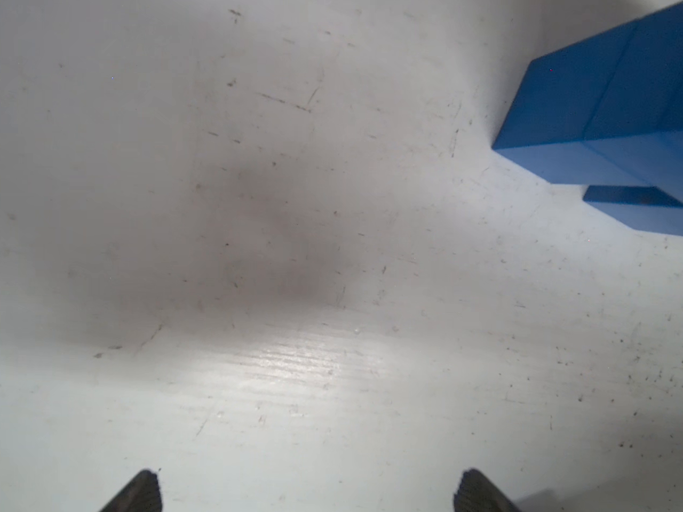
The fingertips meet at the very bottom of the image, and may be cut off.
**how far should the hand go to the side and up or down to be in front of the blue square lego brick at (644, 209)
(in m)**
Right 0.120 m, up 0.053 m.

**How far past the fingertips, in the pointing direction, is the blue square lego brick at (644, 209) (m)?**
0.062 m.

